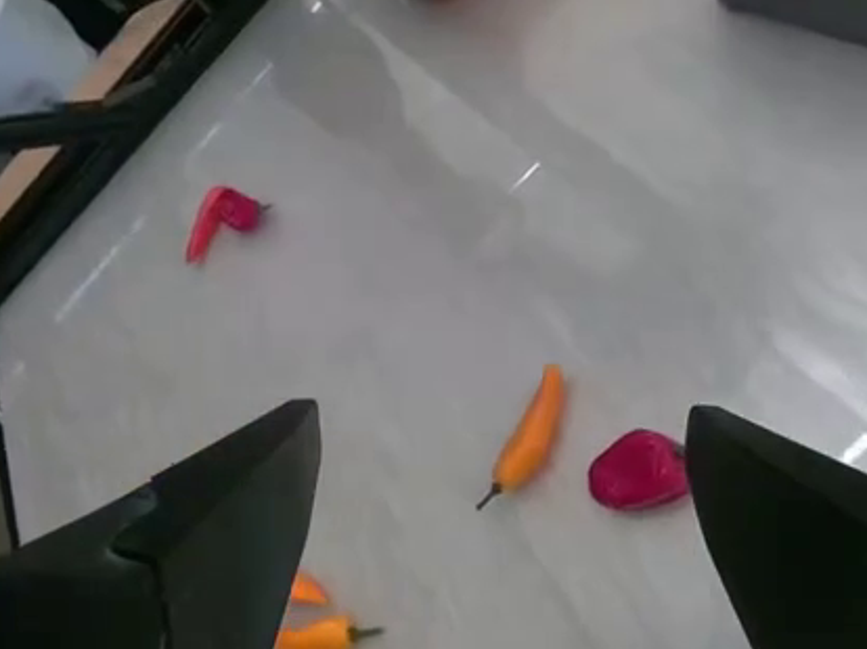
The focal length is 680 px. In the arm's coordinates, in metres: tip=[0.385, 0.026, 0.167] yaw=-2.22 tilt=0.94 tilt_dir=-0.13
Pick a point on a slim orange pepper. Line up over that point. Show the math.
Slim orange pepper: pixel (522, 459)
Spot straight below the gripper: (748, 527)
Error right in the picture: about -0.078 m
Error up in the picture: about 0.030 m
Picture right, in the arm's axes = (cos(yaw), sin(yaw)) = (cos(-2.22), sin(-2.22)) = (-0.605, -0.797)
Picture up, in the arm's axes = (-sin(yaw), cos(yaw)) = (0.797, -0.605)
Move = error right * picture right + error up * picture up = -0.078 * (-0.605, -0.797) + 0.030 * (0.797, -0.605) = (0.071, 0.044) m
Goal = tip + move = (0.385, 0.026) + (0.071, 0.044) = (0.456, 0.070) m
Length of the move = sqrt(0.071^2 + 0.044^2) = 0.084 m
Lined up already (within 0.02 m)? 0.084 >= 0.02, so no
